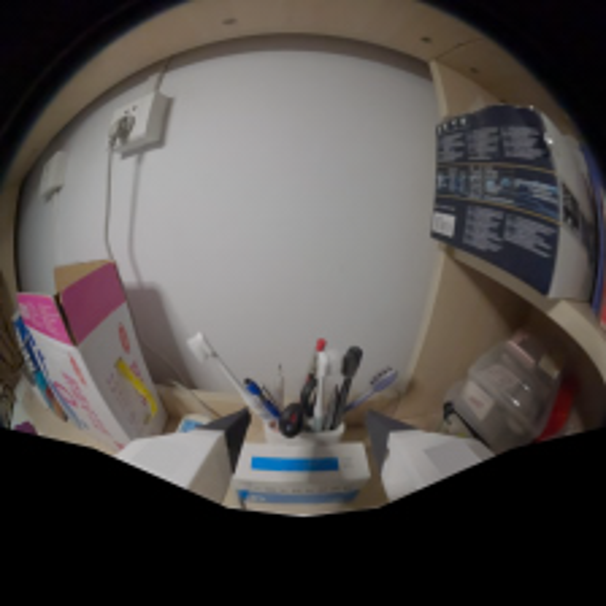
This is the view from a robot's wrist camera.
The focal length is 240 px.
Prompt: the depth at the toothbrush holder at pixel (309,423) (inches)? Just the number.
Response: 8.8

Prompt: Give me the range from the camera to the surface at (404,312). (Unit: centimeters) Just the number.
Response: 35.9

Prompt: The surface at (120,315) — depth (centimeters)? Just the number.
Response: 22.6

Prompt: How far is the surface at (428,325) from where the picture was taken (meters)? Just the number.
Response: 0.277

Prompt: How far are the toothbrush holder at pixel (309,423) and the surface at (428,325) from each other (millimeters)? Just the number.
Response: 191

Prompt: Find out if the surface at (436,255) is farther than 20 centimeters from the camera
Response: Yes.

